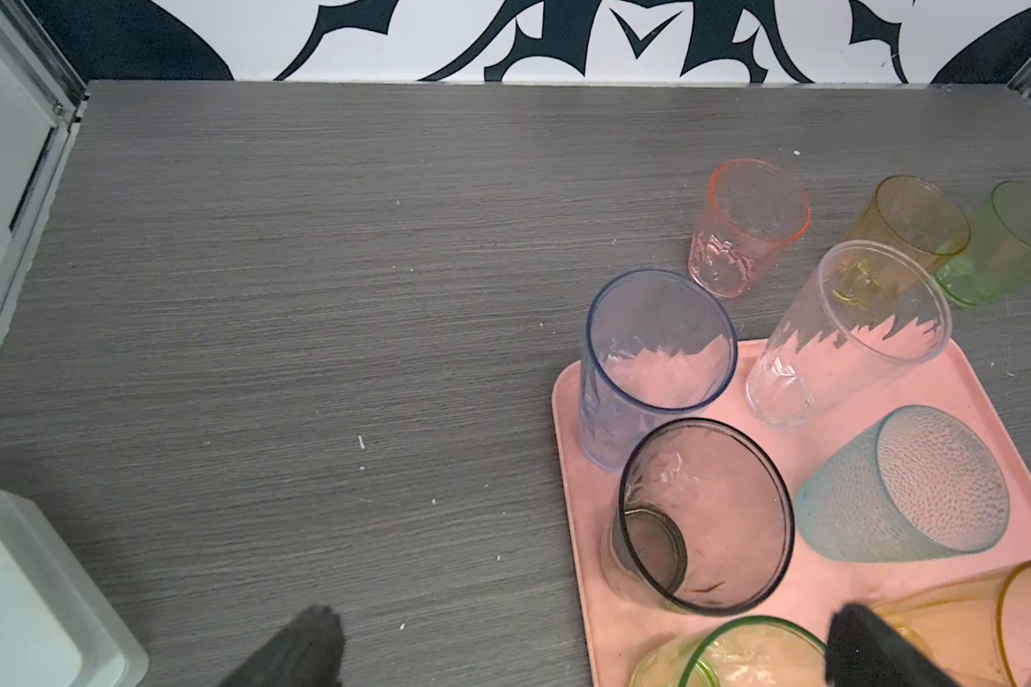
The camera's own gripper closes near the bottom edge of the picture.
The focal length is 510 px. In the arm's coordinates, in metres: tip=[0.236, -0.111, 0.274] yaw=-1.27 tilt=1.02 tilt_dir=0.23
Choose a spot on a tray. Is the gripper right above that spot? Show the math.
Tray: at (625, 627)
Where the gripper would land: (521, 670)
Error right in the image ≈ 0.067 m
Error up in the image ≈ 0.023 m
Image right, in the arm's axes = (cos(yaw), sin(yaw)) = (cos(-1.27), sin(-1.27)) = (0.296, -0.955)
Image up, in the arm's axes = (-sin(yaw), cos(yaw)) = (0.955, 0.296)
Move = error right · image right + error up · image up = 0.067 · (0.296, -0.955) + 0.023 · (0.955, 0.296) = (0.042, -0.057) m
Goal = tip + move = (0.236, -0.111) + (0.042, -0.057) = (0.278, -0.168) m
Length of the move = √(0.042² + (-0.057)²) = 0.071 m
Lined up (within 0.02 m)? 0.071 ≥ 0.02, so no
